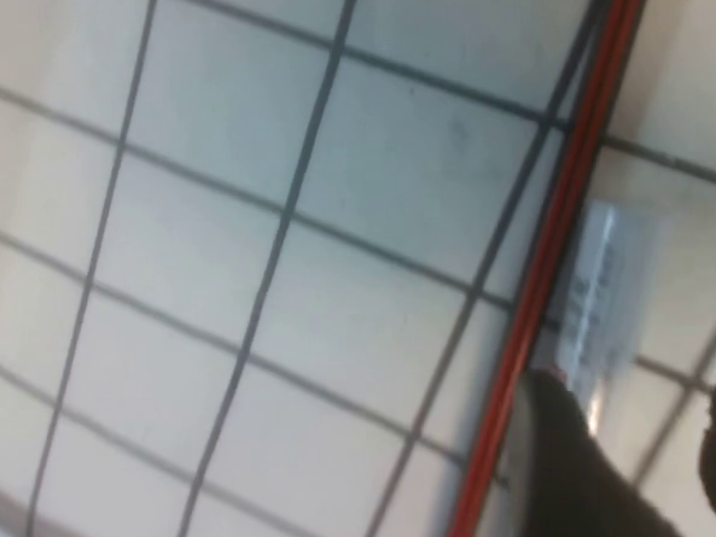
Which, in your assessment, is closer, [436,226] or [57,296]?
[436,226]

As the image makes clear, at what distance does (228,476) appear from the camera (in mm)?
213

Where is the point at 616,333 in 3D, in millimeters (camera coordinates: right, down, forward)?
(60, 15, 171)

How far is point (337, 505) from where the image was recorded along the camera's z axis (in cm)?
20.3

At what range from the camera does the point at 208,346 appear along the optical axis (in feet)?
0.686

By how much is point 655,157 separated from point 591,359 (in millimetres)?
49

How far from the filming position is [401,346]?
0.189 meters

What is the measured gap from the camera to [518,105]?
16.9 cm

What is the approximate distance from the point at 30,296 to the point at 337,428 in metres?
0.107

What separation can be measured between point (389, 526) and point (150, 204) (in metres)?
0.112

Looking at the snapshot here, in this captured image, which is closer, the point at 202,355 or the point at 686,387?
the point at 686,387

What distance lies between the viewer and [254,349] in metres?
0.204

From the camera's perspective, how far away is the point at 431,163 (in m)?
0.179

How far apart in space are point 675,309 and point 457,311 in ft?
0.163

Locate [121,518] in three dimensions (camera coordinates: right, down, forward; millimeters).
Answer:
(-74, 79, 229)

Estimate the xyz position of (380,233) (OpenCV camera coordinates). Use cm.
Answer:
(0.6, -0.9, 18.6)

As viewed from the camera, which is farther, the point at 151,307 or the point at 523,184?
the point at 151,307

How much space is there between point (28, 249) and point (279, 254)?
8.6cm

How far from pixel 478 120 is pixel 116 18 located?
10.4cm

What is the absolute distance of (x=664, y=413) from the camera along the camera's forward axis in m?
0.170

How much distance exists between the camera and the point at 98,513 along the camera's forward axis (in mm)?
232
